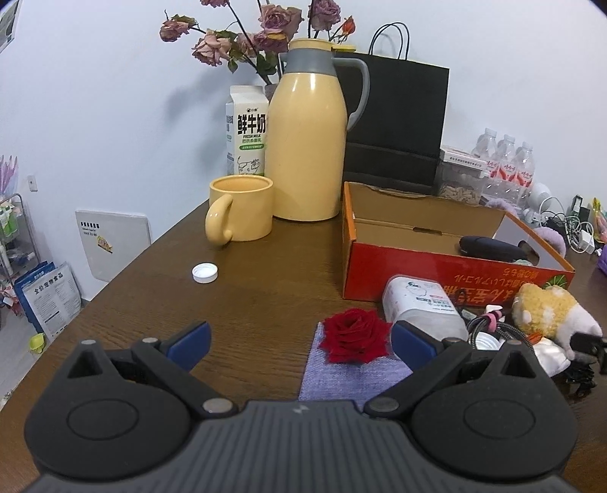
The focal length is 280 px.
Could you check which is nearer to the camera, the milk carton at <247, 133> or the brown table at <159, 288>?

the brown table

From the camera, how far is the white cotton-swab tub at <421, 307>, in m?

0.223m

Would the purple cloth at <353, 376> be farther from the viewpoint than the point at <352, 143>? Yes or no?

no

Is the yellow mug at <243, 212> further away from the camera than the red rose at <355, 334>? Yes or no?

yes

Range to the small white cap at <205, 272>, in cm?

31.8cm

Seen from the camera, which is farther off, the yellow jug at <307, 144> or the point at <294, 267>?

the yellow jug at <307, 144>

